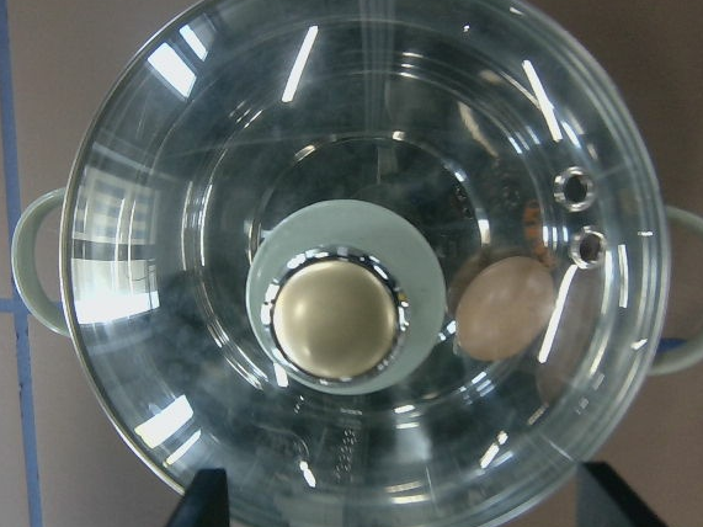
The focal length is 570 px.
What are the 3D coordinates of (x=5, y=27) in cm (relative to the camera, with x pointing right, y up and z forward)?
(-22.0, 15.0, 36.2)

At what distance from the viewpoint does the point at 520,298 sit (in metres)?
0.277

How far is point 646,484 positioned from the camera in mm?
368

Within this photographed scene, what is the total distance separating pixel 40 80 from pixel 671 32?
383 millimetres

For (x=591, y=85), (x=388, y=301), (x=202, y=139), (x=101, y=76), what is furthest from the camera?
(x=101, y=76)

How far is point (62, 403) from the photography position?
408mm

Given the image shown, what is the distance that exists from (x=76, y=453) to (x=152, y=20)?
0.998 ft

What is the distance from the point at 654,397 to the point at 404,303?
10.31 inches

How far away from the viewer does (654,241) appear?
0.217 metres

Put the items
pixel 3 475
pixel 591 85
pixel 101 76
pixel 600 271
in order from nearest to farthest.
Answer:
pixel 591 85
pixel 600 271
pixel 101 76
pixel 3 475

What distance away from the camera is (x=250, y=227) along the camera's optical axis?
1.010 ft

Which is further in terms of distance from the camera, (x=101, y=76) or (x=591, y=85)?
(x=101, y=76)

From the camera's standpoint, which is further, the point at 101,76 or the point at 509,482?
the point at 101,76

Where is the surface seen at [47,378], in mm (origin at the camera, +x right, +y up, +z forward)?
(-216, -82, 406)

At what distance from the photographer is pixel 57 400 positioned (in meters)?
0.408

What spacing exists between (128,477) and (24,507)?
91mm

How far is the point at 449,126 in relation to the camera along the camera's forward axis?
0.947 ft

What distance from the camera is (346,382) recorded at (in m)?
0.174

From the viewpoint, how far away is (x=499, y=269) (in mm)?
286

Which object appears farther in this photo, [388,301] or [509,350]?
[509,350]

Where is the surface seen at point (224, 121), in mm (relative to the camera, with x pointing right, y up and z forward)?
(-60, 67, 271)

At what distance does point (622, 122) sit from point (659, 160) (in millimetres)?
147

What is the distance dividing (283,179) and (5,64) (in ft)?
0.690
